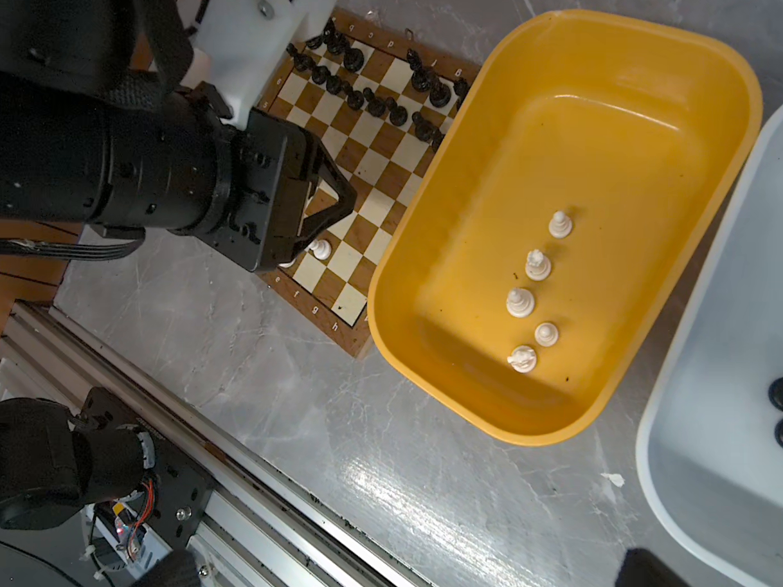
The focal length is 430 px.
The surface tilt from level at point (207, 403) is 0°.
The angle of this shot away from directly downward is 28°.
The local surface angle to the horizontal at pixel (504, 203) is 1°.
